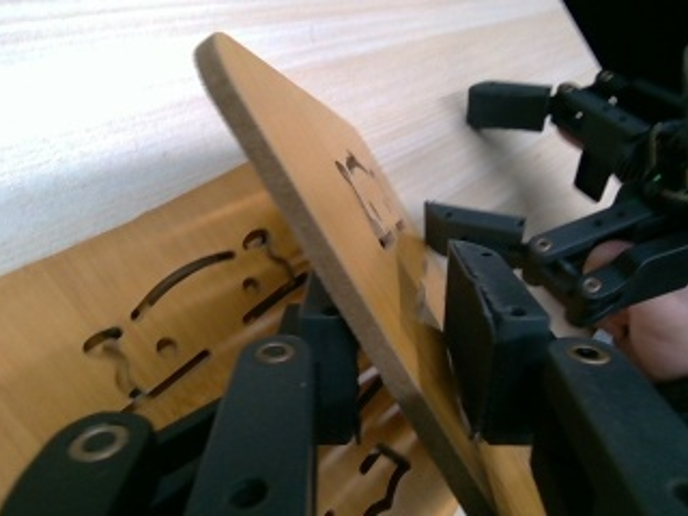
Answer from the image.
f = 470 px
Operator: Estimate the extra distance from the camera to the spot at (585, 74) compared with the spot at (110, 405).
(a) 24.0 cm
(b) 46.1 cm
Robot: (a)
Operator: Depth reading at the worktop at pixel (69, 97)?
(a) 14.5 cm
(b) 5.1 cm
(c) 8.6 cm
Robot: (a)
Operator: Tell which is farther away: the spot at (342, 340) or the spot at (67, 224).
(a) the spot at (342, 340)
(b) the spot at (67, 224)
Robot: (b)
